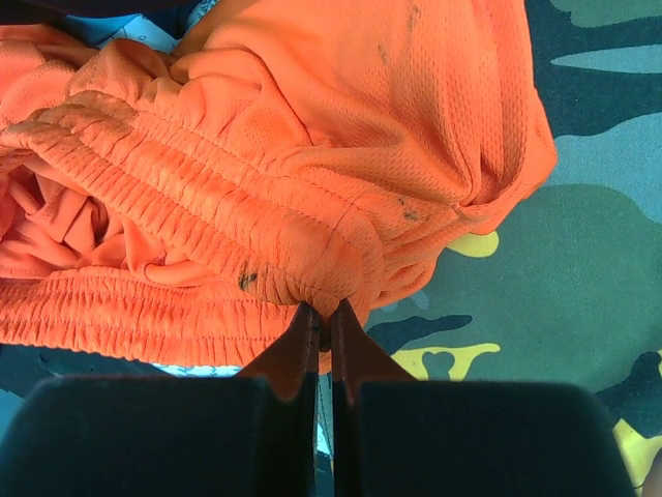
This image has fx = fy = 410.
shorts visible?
yep
